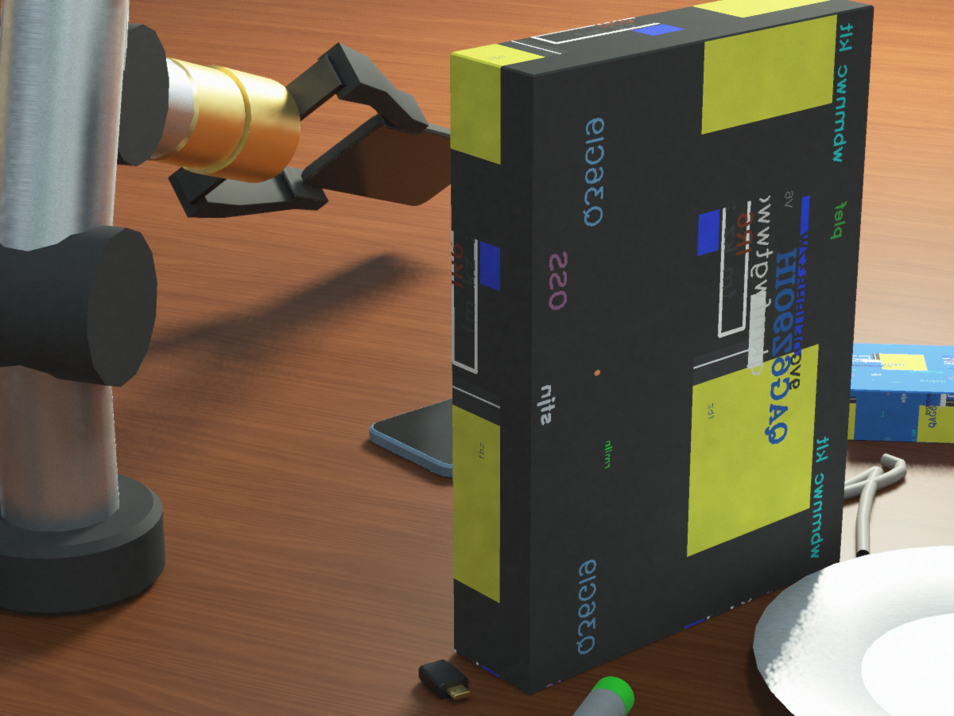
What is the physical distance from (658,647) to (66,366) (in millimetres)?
289

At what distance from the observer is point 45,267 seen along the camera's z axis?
96.8 cm

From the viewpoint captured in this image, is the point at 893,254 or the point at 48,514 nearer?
the point at 48,514

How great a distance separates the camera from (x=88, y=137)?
977 millimetres

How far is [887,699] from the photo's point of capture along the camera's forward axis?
3.058 feet

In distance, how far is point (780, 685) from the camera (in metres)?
0.923

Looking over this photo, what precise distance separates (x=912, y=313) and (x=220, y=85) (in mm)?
463

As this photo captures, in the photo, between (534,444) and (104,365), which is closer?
(534,444)

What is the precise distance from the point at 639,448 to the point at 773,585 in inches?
5.09

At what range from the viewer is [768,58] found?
3.050ft

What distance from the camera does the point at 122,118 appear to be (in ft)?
3.654

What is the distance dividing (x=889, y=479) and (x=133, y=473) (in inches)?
15.42

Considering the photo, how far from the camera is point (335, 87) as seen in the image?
1.266 m

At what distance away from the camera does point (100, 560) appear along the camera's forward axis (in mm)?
1006

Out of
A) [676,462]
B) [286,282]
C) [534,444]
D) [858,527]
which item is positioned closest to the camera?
[534,444]

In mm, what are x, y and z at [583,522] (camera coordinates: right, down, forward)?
(45, 69, 935)

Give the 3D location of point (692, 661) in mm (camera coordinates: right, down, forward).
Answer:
(94, 133, 972)
